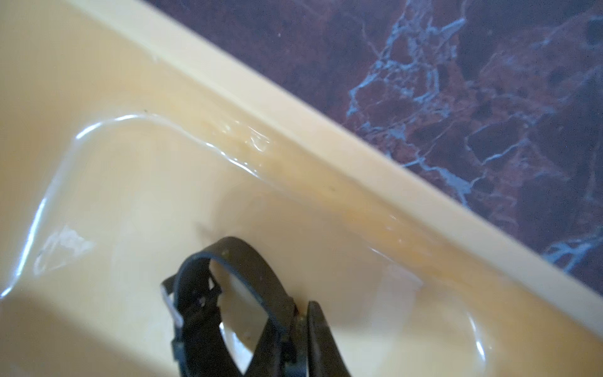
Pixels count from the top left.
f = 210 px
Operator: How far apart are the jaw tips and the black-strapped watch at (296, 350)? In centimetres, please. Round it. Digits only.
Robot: 2
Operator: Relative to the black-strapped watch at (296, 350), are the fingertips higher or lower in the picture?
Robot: higher
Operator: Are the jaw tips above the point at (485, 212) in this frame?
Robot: no
